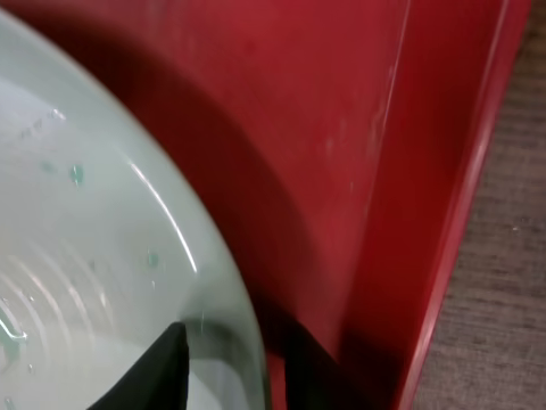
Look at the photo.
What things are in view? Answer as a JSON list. ["pale dish", "red tray", "wooden surface", "black gripper fingers"]
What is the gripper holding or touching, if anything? The rim of the pale dish
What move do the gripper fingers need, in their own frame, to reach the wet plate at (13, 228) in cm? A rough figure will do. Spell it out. six centimetres left, three centimetres up and one centimetre forward
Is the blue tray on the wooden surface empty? The tray is red, and it isn't empty.
